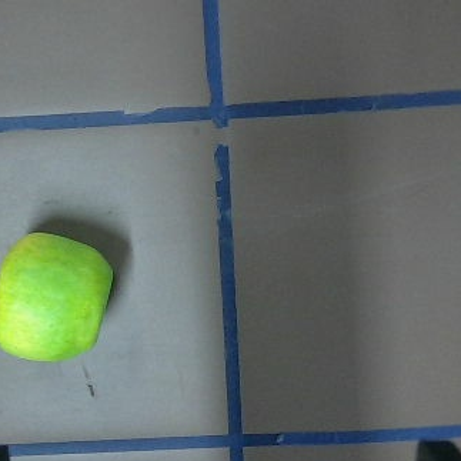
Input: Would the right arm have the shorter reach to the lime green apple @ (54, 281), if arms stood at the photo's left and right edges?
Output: no
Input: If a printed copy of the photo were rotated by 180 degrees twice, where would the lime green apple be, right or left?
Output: left
